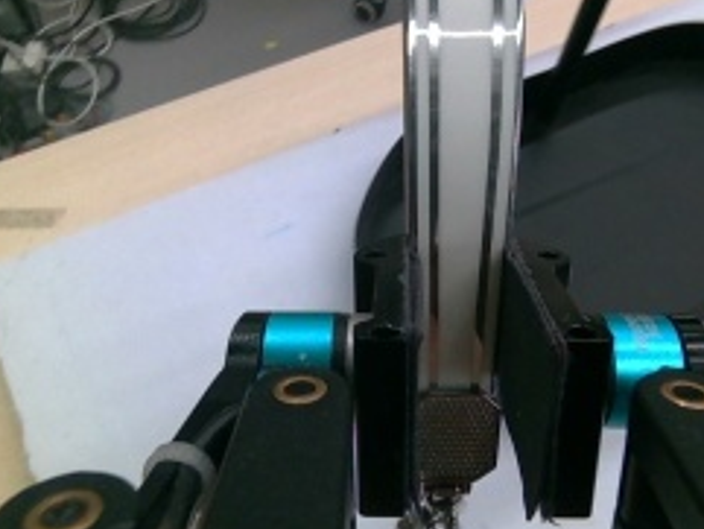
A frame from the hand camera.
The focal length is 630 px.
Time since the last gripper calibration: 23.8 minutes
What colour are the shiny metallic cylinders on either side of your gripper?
Bright turquoise blue
Q: distance between the spot at pixel (13, 226) and the spot at (460, 159)? Measure in m.
0.330
Find the depth of the spot at pixel (448, 322). Measure in m.
0.097
From this vantage point, how far off is the spot at (460, 159)? Measure in m.
0.090
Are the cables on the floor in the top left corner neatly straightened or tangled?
Tangled and looped
When you look at this picture and think about how far things are from the camera, which would you say is nearer, the spot at pixel (623, 150) or the spot at pixel (477, 504)?
spot at pixel (477, 504)
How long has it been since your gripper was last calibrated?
23.8 minutes
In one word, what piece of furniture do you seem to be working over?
Table
